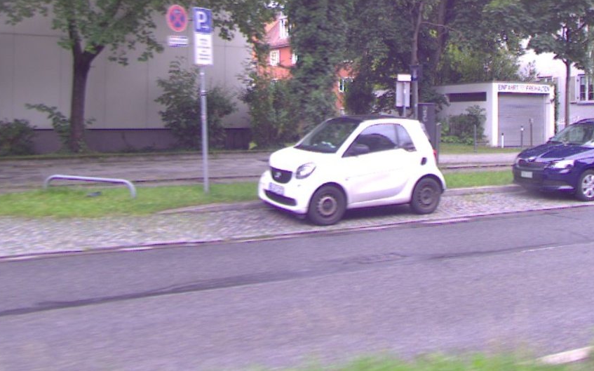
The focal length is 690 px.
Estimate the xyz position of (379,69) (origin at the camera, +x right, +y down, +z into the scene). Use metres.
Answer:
(3.97, -5.32, 32.46)

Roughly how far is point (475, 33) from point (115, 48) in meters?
13.7

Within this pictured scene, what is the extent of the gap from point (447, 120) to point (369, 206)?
19.0m

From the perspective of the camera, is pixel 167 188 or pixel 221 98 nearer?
pixel 167 188

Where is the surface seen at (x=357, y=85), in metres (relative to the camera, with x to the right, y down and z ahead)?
(2.65, -4.19, 29.93)

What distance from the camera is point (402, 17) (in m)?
27.7

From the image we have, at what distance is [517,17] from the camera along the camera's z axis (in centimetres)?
1490

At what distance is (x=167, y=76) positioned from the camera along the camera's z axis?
22543 millimetres

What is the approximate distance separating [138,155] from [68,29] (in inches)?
161

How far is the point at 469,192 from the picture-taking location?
12.6 m

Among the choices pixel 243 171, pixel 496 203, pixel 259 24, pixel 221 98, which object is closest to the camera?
pixel 496 203

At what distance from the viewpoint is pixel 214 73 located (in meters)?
23.2

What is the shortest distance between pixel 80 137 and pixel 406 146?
11964 mm

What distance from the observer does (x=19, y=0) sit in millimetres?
17112

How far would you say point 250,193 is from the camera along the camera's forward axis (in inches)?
472

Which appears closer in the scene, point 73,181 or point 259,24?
point 73,181

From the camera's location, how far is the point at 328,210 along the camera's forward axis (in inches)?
408

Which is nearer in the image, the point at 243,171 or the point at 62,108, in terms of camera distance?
the point at 243,171

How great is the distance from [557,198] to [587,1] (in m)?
5.34

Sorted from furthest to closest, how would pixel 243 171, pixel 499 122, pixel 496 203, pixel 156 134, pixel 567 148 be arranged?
pixel 499 122 → pixel 156 134 → pixel 243 171 → pixel 567 148 → pixel 496 203

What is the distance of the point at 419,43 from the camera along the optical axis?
98.2 ft

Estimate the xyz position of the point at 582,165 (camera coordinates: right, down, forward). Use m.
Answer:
(5.40, -0.33, 12.61)

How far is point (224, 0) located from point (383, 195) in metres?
11.1
